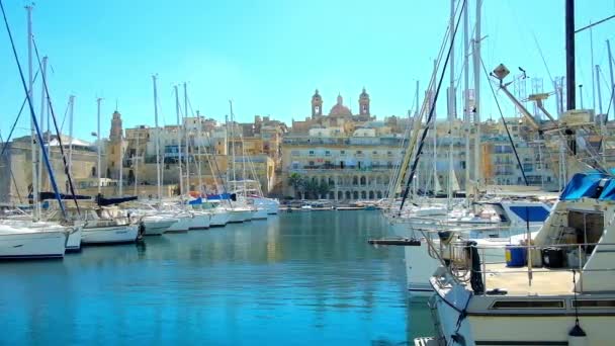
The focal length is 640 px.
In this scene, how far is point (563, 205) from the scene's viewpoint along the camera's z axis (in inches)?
417

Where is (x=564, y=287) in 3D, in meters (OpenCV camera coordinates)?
(3.46, 1.54, 8.54)

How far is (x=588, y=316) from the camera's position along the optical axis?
7.96 metres

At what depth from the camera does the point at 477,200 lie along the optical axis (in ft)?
70.6

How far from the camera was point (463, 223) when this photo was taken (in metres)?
22.2

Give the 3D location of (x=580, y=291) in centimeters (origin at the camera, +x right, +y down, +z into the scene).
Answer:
(350, 152, 815)

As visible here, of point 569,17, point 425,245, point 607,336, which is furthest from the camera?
point 425,245

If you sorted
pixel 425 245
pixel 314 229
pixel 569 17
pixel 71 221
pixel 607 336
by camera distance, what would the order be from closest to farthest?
pixel 607 336
pixel 569 17
pixel 425 245
pixel 71 221
pixel 314 229

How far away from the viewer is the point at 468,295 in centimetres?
839

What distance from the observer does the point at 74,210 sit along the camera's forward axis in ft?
123

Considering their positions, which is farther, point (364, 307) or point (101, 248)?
point (101, 248)

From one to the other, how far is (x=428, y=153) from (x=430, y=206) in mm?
16329

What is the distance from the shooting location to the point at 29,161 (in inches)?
2805

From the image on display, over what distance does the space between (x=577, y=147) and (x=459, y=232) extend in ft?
19.5

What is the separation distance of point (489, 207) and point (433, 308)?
13.2 meters

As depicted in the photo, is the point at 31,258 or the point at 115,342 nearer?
the point at 115,342

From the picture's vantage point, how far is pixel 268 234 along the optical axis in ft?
155

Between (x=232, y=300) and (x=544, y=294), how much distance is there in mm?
11732

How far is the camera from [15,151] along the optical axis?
63.7 metres

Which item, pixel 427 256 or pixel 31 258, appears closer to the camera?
pixel 427 256

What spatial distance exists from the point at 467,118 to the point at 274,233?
85.7 ft

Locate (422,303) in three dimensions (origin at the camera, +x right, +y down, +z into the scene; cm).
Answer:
(309, 349, 1708)

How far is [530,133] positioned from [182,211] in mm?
40536
